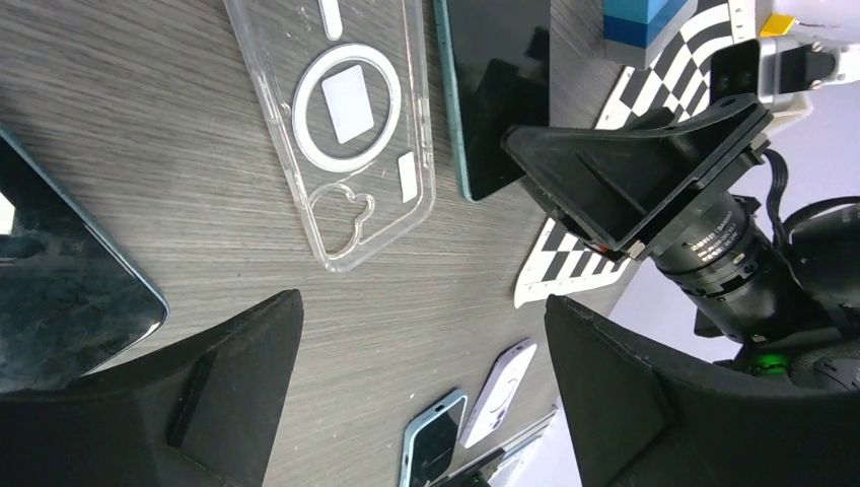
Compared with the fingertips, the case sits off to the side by 4 cm to the left.
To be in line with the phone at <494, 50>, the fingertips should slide 4 cm to the right.
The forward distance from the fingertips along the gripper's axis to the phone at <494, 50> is 13 cm.
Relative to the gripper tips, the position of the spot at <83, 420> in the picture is lower.
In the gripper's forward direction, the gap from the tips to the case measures 9 cm.
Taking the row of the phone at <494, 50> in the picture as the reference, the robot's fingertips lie below it.
